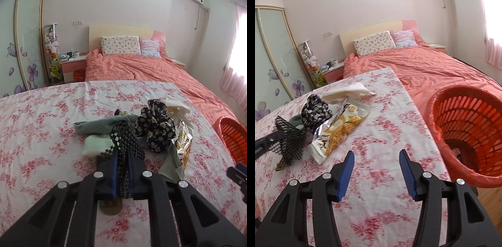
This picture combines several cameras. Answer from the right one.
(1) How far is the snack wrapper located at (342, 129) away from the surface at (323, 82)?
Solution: about 84.8 inches
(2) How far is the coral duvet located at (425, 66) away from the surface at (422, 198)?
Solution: about 47.6 inches
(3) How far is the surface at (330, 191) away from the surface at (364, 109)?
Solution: about 7.6 inches
